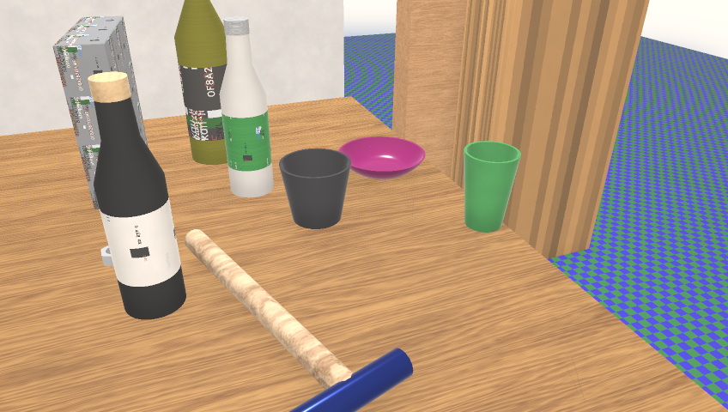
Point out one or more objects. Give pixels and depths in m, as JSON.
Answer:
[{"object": "bowl", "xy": [383, 156], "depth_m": 0.876}, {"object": "bottle", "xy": [245, 116], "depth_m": 0.708}]

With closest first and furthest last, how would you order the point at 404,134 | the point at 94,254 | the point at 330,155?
the point at 94,254, the point at 330,155, the point at 404,134

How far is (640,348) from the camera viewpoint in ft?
1.687

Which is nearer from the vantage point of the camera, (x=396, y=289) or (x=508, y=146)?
(x=396, y=289)

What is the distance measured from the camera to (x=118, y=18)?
30.33 inches

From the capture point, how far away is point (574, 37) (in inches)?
64.49

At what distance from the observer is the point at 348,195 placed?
77.3 centimetres

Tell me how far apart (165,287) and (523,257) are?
0.391 m

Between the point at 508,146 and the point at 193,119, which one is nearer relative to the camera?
the point at 508,146

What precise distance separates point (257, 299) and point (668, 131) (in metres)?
3.296

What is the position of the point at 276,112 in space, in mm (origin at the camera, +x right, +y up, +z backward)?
(-169, 181, -1070)

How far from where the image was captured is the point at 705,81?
410.4cm

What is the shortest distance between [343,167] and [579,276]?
59.40 inches

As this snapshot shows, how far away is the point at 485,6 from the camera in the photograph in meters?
1.643

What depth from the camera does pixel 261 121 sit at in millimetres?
723

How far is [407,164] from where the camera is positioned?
0.849 metres

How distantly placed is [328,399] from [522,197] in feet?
5.079

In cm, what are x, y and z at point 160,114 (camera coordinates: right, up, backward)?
(-40.6, 18.2, -110.8)
